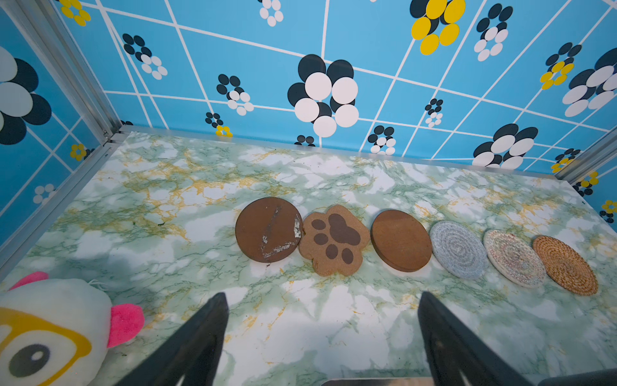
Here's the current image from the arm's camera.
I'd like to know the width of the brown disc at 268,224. Around 11.0 centimetres
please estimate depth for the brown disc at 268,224 Around 37.2 centimetres
